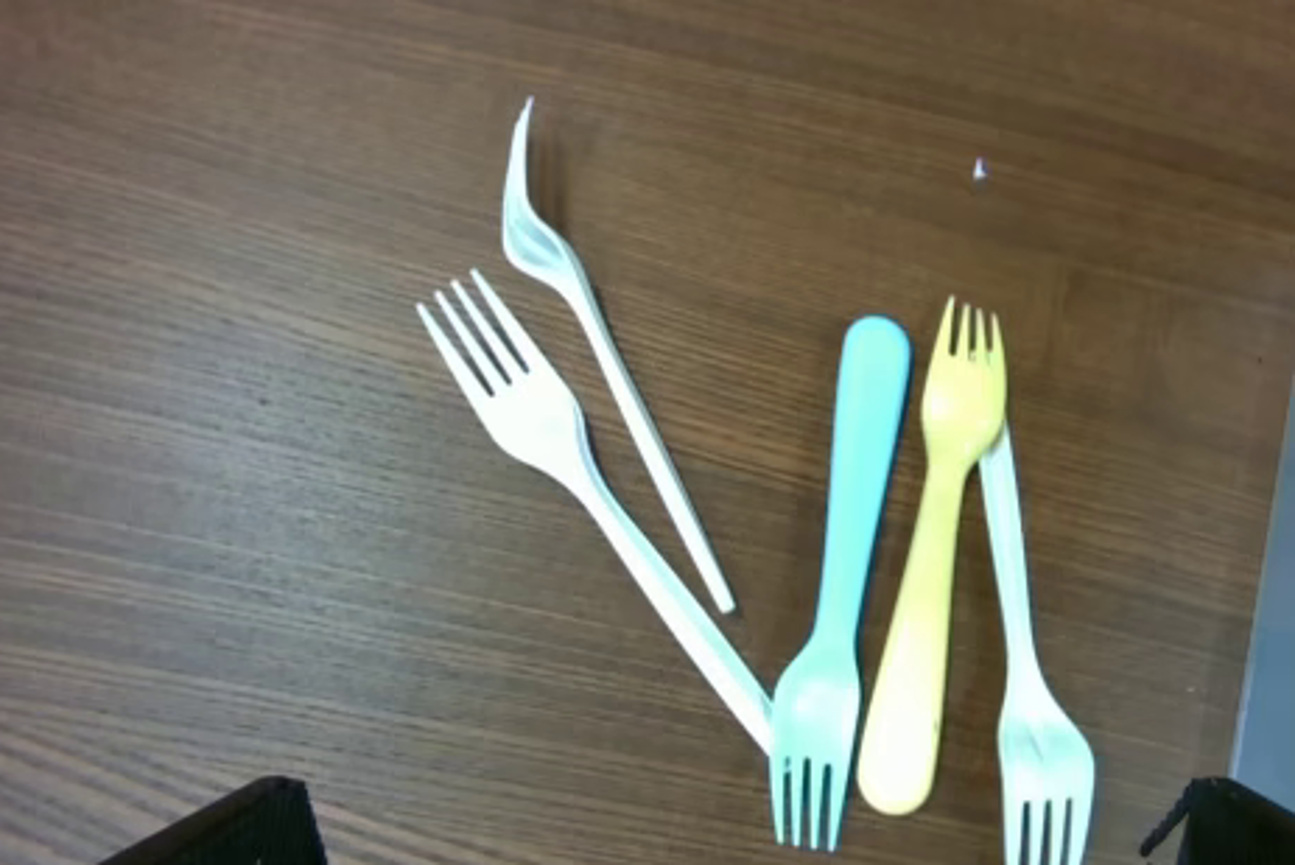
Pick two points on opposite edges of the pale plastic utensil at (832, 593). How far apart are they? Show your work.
Actual span ≈ 15.9 cm
Edges: (796, 843), (873, 317)
Apparent span = √((873 − 796)² + (843 − 317)²) = 532 px
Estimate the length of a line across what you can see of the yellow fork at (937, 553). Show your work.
Actual span ≈ 15.8 cm
Edges: (891, 814), (980, 312)
Apparent span = √((980 − 891)² + (814 − 312)²) = 510 px
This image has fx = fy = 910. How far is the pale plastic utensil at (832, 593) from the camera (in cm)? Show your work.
Distance = focal length × actual span ÷ apparent span = 910 × 15.9 ÷ 532 = 27.2 cm
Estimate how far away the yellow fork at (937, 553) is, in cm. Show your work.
Distance = focal length × actual span ÷ apparent span = 910 × 15.8 ÷ 510 = 28.2 cm
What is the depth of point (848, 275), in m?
0.29
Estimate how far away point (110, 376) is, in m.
0.26
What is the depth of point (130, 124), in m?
0.28
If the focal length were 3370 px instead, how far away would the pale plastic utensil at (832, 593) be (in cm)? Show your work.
Distance = focal length × actual span ÷ apparent span = 3370 × 15.9 ÷ 532 = 100.7 cm
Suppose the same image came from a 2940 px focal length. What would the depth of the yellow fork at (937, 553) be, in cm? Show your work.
Distance = focal length × actual span ÷ apparent span = 2940 × 15.8 ÷ 510 = 91.1 cm
